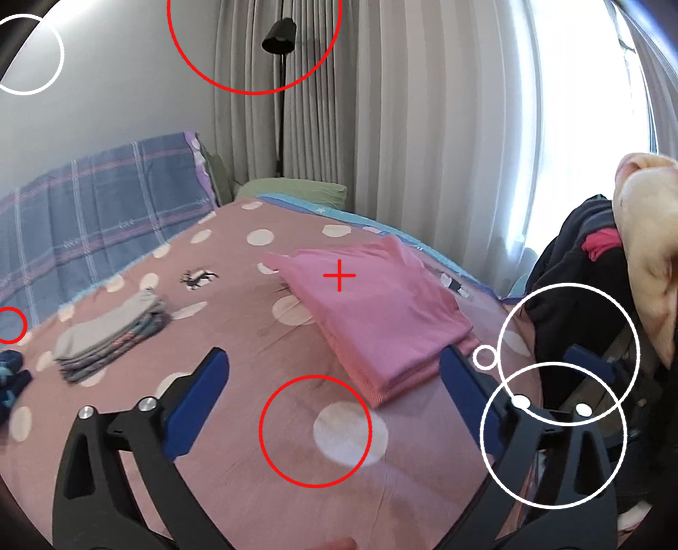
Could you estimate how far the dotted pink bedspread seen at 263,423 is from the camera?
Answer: 21.0cm
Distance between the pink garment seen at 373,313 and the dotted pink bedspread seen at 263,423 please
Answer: 18.0cm
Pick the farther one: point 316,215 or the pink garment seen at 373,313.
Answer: Point 316,215
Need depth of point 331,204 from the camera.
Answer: 86.0cm
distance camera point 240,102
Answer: 109.5cm
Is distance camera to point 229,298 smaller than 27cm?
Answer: No
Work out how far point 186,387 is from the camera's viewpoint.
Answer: 7.1cm
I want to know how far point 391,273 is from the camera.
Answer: 40.1cm
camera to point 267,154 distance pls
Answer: 116.3cm
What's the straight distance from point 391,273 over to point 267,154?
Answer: 105.5cm
